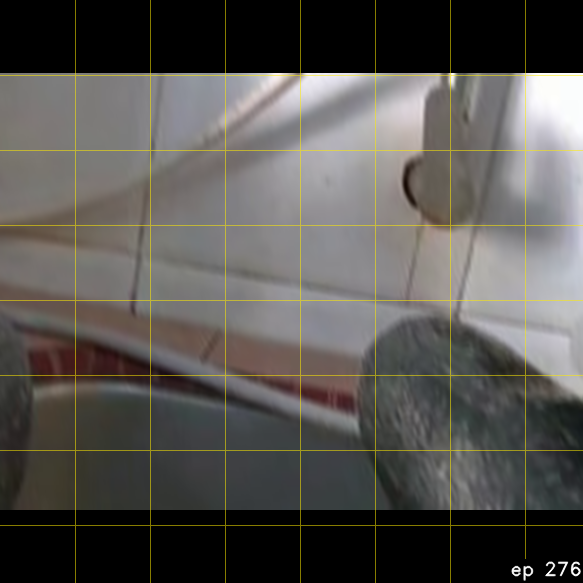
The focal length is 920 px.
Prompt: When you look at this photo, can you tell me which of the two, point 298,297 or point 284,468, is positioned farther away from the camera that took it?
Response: point 298,297

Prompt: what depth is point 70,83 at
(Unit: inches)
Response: 20.5

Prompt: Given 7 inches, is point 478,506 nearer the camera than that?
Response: Yes

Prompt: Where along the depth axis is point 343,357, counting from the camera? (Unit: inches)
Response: 21.2

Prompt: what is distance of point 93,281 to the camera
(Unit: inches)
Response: 21.6

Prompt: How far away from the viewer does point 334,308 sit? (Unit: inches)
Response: 21.2

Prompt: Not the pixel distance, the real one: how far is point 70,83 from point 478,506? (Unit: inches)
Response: 19.1

